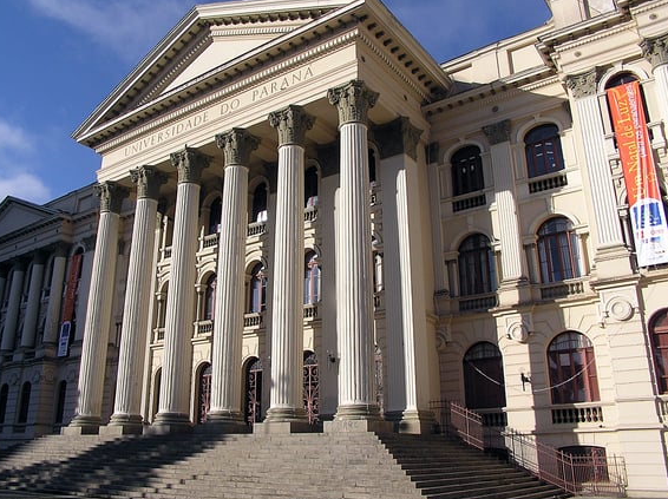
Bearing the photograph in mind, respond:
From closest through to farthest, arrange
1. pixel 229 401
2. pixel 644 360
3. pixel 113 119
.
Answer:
pixel 644 360 < pixel 229 401 < pixel 113 119

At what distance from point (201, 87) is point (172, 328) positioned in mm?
9706

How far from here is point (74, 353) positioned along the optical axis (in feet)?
111

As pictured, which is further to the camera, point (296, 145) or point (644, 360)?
point (296, 145)

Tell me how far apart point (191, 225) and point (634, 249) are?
617 inches

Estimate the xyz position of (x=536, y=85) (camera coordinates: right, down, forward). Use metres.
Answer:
(7.35, -5.95, 22.65)

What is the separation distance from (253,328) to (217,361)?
4.38 metres

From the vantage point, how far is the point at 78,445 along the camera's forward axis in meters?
22.7

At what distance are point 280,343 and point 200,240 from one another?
35.7ft

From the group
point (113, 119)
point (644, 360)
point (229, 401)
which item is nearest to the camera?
point (644, 360)

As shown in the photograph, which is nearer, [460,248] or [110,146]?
[460,248]

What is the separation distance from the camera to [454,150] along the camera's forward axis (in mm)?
24224

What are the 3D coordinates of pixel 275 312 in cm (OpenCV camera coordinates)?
(-186, 200, 1967)

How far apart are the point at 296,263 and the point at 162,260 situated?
1188 centimetres

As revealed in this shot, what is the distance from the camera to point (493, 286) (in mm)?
21953

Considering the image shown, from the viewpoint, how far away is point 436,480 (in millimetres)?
14137

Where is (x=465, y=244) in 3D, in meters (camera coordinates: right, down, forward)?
(4.88, -0.17, 23.00)

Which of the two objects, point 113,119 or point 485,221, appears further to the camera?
point 113,119

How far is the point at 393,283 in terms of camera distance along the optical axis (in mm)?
20929

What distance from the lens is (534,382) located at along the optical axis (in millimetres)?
19891

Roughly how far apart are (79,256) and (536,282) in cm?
2634

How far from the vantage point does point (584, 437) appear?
61.0ft

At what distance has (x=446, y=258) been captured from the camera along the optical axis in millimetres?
22891
